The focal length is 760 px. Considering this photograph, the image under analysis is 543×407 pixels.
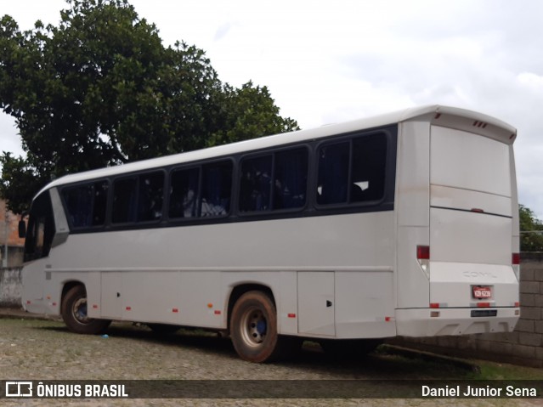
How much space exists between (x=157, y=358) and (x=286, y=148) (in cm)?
361

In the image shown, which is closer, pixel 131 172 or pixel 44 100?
pixel 131 172

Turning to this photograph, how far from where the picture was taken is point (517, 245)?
429 inches

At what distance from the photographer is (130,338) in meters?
15.1

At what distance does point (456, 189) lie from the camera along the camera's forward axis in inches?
391

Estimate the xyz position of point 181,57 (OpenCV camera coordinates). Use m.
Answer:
(-2.76, -4.48, 23.33)

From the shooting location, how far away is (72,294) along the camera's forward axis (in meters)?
15.8

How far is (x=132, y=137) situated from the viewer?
2119cm

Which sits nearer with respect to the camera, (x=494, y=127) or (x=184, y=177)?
(x=494, y=127)

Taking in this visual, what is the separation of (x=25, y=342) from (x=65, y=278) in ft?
13.0

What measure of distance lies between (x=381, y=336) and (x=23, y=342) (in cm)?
592

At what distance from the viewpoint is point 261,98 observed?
24250 mm

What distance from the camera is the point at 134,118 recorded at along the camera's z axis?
2094 centimetres

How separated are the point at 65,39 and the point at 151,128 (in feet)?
13.4

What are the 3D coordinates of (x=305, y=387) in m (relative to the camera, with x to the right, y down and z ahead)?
(0.42, 2.25, 9.36)

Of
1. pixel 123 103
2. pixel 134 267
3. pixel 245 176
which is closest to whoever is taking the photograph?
pixel 245 176

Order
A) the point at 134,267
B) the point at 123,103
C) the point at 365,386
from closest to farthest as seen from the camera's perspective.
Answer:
1. the point at 365,386
2. the point at 134,267
3. the point at 123,103

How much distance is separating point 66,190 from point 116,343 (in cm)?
430

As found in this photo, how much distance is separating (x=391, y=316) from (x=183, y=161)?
5.18 metres

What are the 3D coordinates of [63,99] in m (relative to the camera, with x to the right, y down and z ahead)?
(-6.01, -2.99, 21.98)

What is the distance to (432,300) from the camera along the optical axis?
30.7 ft

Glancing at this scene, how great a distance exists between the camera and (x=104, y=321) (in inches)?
618

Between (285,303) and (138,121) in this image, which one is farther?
(138,121)
